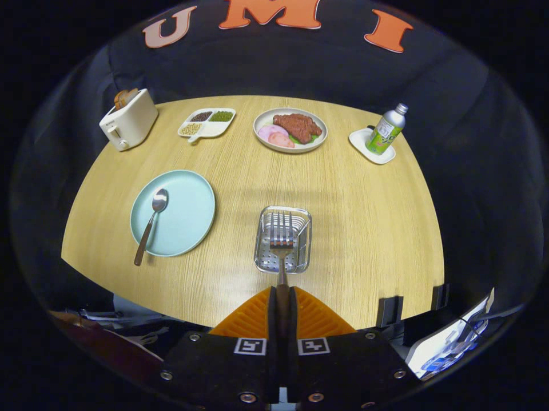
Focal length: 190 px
Input: What distance separates the spot at pixel 386,302 from the camera? Use centimetres.
Output: 26.6 cm
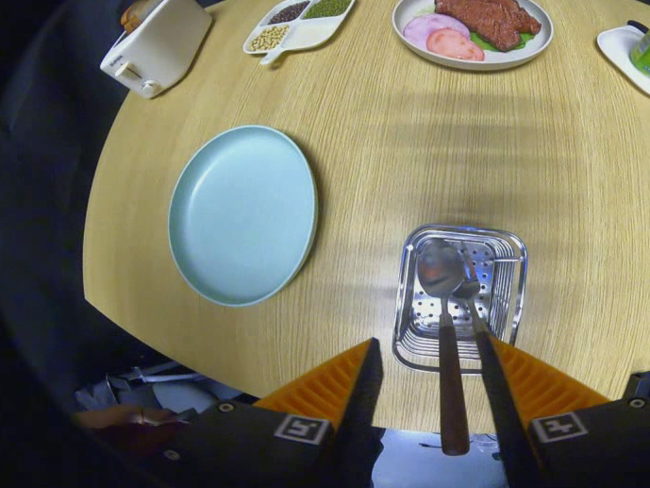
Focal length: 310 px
Input: What distance separates the spot at pixel 319,207 from the camera? Use centimetres.
Output: 30.5 cm
